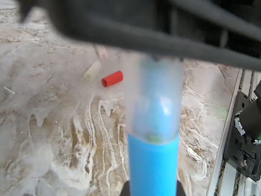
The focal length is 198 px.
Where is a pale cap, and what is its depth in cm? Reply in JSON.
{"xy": [92, 71], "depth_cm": 35.3}
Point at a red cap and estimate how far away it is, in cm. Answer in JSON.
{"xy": [112, 79], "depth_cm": 34.8}
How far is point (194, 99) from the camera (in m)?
0.42
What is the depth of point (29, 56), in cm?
31.9
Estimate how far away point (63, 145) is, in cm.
25.7
